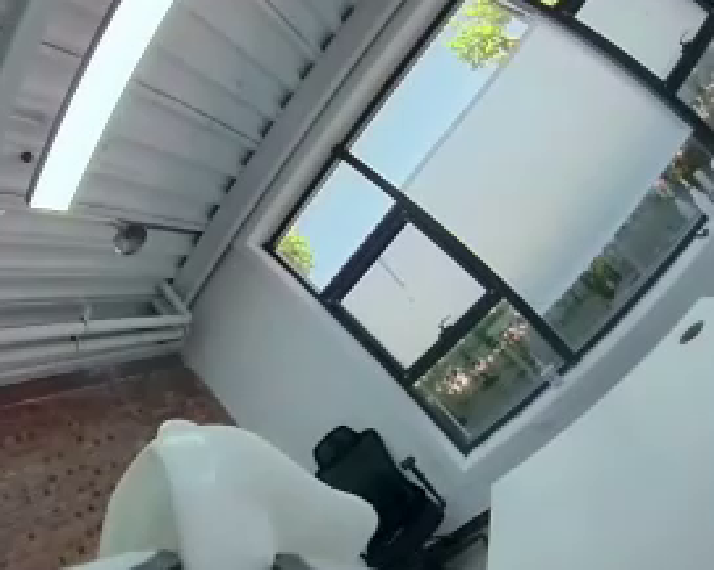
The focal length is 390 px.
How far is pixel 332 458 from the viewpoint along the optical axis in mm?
2369

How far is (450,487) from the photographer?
247.7 centimetres

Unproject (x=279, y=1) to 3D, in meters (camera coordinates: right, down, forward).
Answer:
(-0.337, -1.601, 2.024)

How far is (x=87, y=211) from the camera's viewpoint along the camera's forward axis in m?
1.899

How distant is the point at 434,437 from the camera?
253.0cm

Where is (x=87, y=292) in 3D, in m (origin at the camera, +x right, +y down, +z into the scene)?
(-1.813, 0.000, 2.290)

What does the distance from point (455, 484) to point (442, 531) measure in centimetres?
36.4

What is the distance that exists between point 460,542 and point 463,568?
240 millimetres

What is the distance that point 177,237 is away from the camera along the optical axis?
2707 millimetres

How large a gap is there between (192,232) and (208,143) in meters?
0.754

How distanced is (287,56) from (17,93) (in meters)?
1.689

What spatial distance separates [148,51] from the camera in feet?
5.303

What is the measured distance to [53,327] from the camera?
68.03 inches

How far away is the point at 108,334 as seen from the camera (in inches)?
85.85

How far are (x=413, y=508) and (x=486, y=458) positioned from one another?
59.9 centimetres

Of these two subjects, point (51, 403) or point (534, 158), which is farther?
point (534, 158)

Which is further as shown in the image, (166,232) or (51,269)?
(166,232)

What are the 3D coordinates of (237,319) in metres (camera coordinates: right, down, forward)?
(-0.911, 0.253, 2.952)

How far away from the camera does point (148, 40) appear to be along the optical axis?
123.9cm

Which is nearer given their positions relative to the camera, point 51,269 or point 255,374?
point 51,269

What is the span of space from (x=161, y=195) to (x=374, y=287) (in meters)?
1.584
